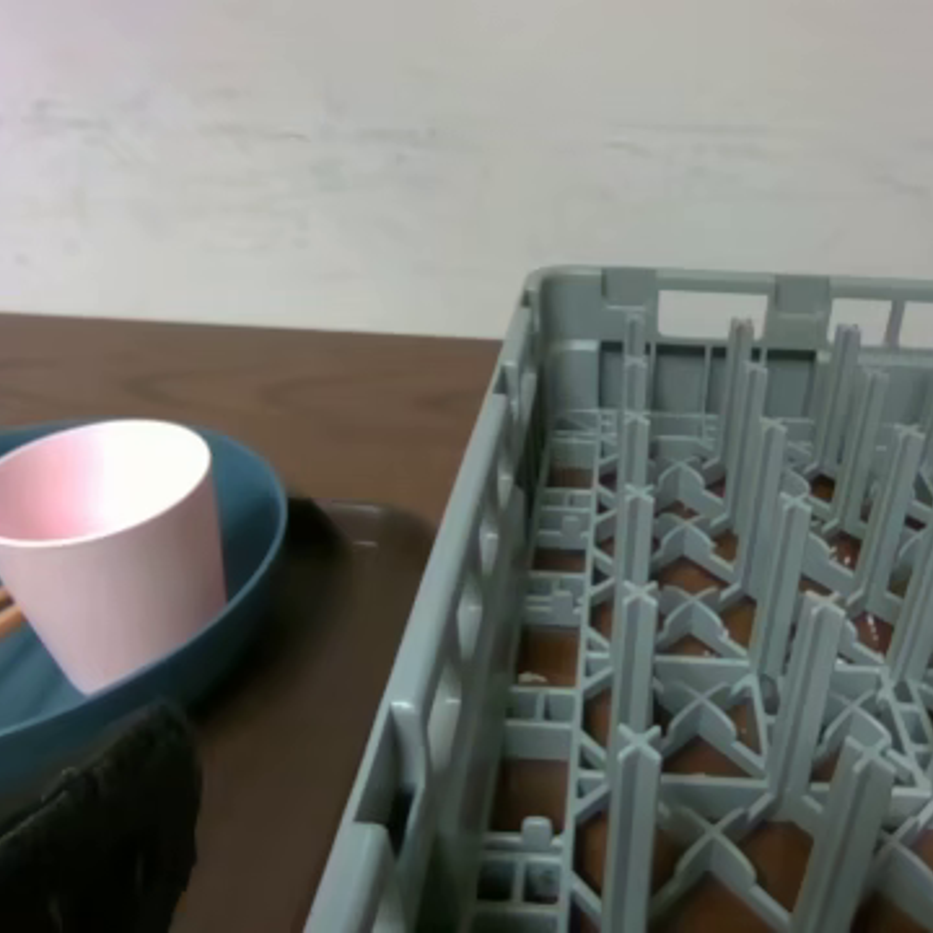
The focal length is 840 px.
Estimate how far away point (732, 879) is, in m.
0.251
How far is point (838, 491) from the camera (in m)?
0.428
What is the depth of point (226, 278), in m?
0.605
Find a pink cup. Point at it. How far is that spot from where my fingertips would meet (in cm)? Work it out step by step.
Where the fingertips would meet: at (591, 772), depth: about 9.5 cm
Pink cup: at (92, 506), depth: about 31.0 cm
Ahead = object depth - fingertip depth = 31.0 - 9.5 = 21.5 cm
Right of the fingertips: about -18.6 cm
Down from the fingertips: about -1.9 cm
Total distance = sqrt(ahead^2 + right^2 + down^2) = sqrt(21.5^2 + (-18.6)^2 + (-1.9)^2) = 28.5 cm
